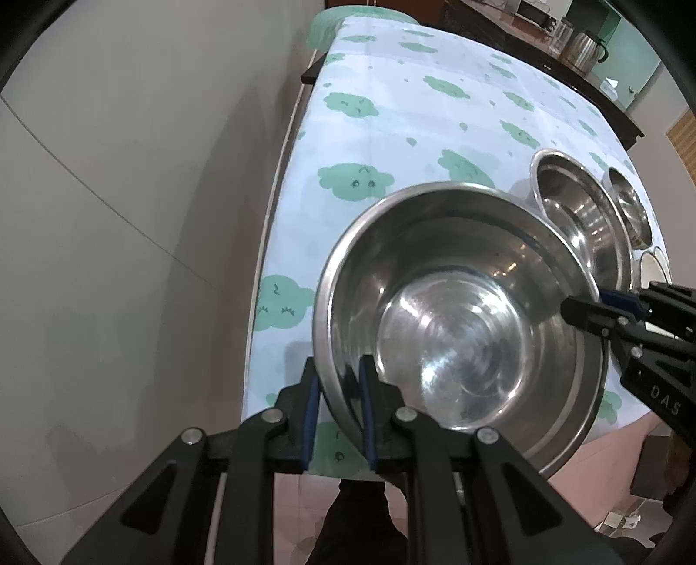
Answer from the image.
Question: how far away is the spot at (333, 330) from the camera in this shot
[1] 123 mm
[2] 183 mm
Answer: 1

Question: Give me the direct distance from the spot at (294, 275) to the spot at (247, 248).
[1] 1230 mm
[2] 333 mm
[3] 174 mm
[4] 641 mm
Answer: 4

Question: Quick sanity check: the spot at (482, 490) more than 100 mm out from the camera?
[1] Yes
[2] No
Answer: 2

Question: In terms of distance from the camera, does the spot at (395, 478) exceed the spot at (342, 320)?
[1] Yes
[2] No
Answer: 2

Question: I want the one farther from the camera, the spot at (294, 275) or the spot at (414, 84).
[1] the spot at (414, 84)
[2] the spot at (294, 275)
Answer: 1

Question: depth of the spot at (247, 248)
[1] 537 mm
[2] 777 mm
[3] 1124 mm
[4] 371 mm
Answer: 2

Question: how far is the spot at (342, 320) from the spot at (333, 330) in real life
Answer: 13 mm.

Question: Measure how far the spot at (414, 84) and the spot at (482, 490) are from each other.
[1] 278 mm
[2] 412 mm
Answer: 2

